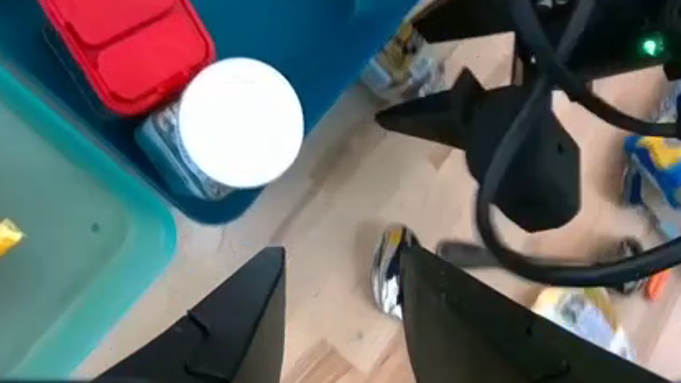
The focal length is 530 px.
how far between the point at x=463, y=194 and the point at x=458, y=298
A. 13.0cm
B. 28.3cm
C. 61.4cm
B

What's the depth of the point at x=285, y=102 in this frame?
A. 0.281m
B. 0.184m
B

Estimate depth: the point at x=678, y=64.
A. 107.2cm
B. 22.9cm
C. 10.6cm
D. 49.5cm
B

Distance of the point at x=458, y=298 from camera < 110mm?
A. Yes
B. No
A

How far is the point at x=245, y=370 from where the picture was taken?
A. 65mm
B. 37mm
A

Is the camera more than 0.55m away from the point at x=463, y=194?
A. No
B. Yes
A

